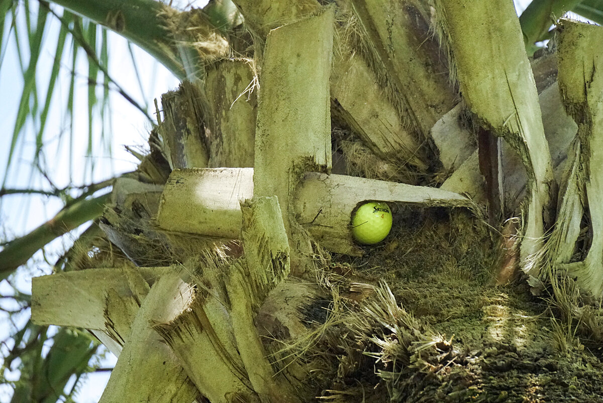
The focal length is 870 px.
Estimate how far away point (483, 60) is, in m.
0.750
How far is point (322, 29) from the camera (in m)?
0.779
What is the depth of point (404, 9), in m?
0.909
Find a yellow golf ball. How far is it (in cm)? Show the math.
Pixel: (371, 223)
Endpoints: (358, 242), (385, 203)
Span in pixels = sqrt((385 - 358)^2 + (242 - 203)^2) = 47 px
Real span ≈ 4.3 cm
Distance = focal length * real span / span in pixels = 870 * 4.3 / 47 = 79.6 cm
